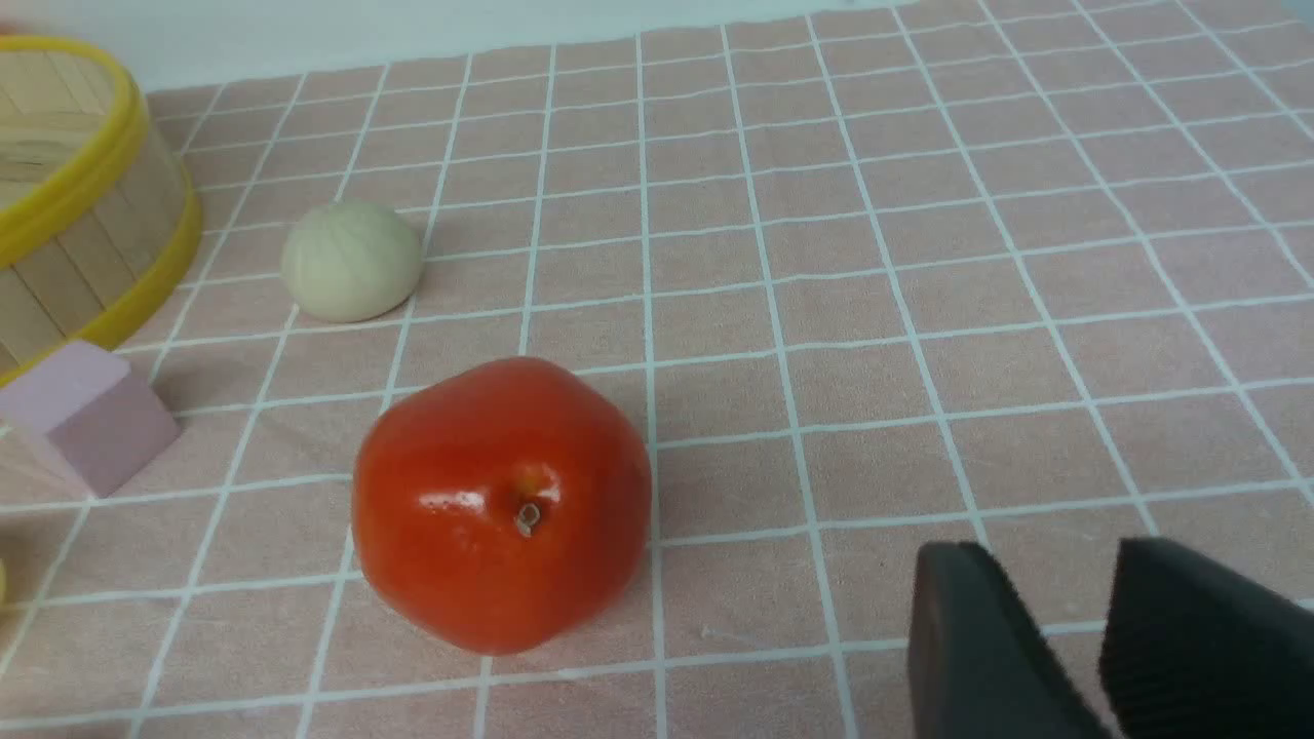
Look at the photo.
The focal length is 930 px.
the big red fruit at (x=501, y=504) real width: 7.8 cm
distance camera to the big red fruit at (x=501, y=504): 22.0 cm
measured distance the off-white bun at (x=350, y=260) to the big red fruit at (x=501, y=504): 18.1 cm
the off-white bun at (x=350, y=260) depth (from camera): 36.1 cm
